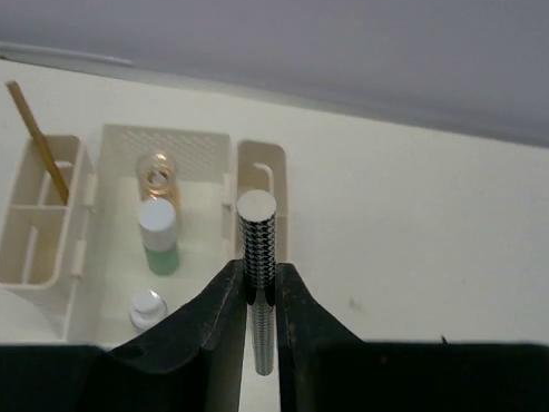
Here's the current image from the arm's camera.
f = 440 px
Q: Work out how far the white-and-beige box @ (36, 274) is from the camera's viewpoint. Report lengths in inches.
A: Roughly 12.8 inches.
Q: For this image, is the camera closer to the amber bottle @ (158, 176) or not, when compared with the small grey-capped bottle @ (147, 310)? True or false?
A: False.
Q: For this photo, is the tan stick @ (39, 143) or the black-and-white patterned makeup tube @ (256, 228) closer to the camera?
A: The black-and-white patterned makeup tube.
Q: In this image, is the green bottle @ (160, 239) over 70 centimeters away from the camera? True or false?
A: False.
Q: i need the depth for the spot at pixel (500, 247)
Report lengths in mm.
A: Roughly 532 millimeters.
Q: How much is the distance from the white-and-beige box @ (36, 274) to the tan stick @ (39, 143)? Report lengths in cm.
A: Roughly 10.1 centimeters.
